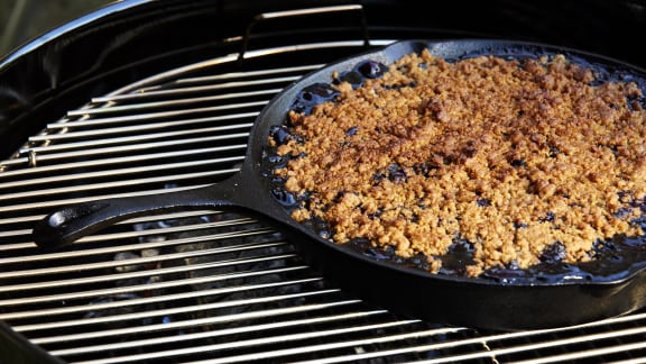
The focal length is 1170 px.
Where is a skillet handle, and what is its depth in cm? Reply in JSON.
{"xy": [127, 209], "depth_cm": 71.0}
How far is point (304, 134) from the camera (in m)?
0.821
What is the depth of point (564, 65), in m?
0.876
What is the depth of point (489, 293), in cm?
69.1
